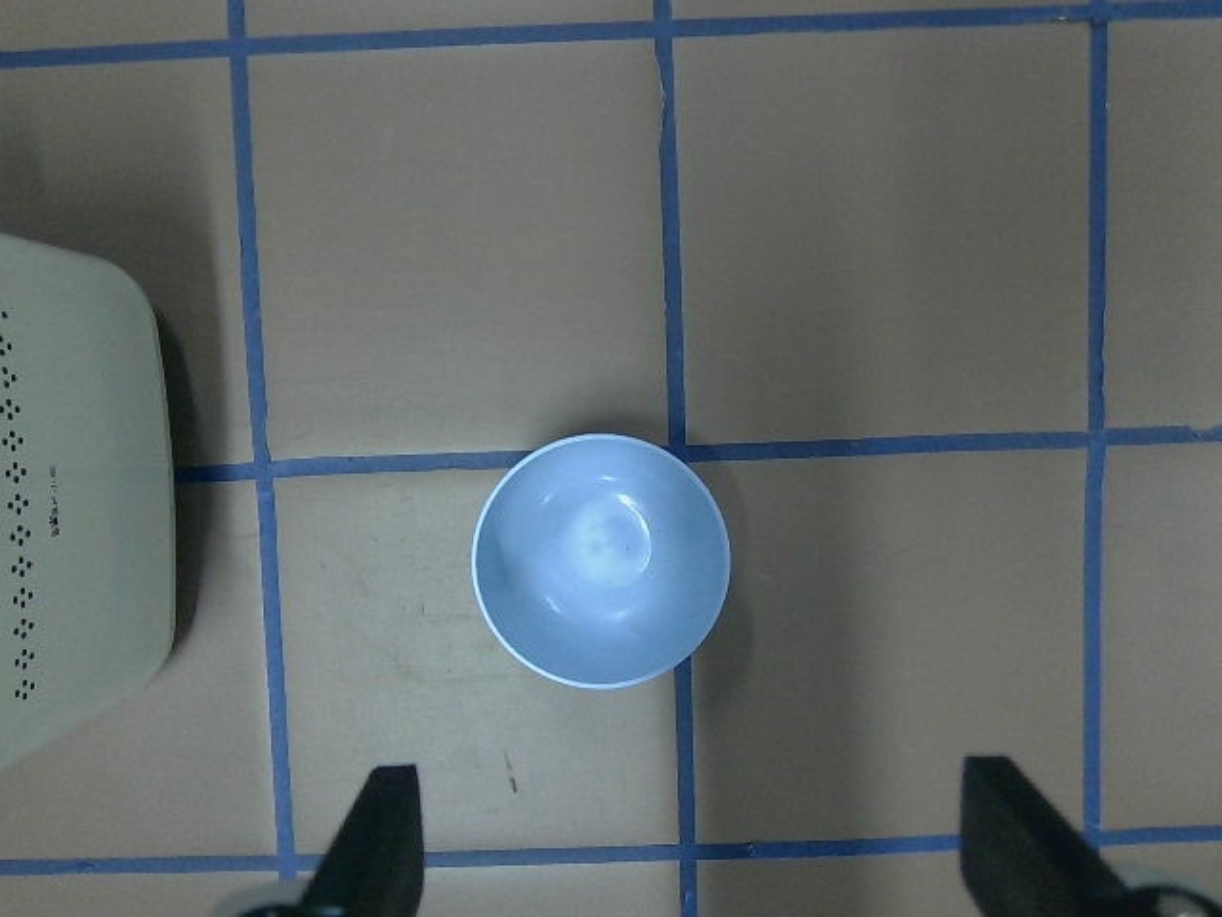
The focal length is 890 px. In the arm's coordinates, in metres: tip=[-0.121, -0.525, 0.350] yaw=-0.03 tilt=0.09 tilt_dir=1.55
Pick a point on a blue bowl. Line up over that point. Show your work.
Blue bowl: pixel (600, 553)
Going straight down, the gripper lands at: (643, 545)
Error right in the image ~ -0.025 m
Error up in the image ~ -0.004 m
Image right, in the arm's axes = (cos(yaw), sin(yaw)) = (cos(-0.03), sin(-0.03)) = (1.000, -0.030)
Image up, in the arm's axes = (-sin(yaw), cos(yaw)) = (0.030, 1.000)
Move = error right * image right + error up * image up = -0.025 * (1.000, -0.030) + (-0.004) * (0.030, 1.000) = (-0.025, -0.003) m
Target = tip + move = (-0.121, -0.525) + (-0.025, -0.003) = (-0.146, -0.528) m
Length of the move = sqrt((-0.025)**2 + (-0.003)**2) = 0.025 m
Lined up before the move (within 0.02 m)? 0.025 >= 0.02, so no
